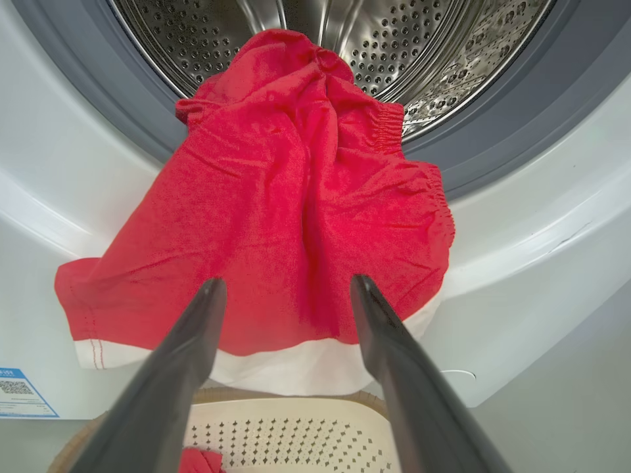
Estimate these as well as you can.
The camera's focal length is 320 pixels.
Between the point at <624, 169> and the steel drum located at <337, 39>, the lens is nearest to the point at <624, 169>.
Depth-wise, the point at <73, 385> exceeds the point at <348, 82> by 7.4 centimetres.
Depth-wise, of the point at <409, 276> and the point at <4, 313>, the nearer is the point at <409, 276>.
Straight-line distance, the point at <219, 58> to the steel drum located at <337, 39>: 15.6 centimetres.
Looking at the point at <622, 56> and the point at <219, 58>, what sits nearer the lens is the point at <622, 56>.
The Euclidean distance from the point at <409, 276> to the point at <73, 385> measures 29.6 centimetres.
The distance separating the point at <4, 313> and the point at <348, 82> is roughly 27.1 centimetres.
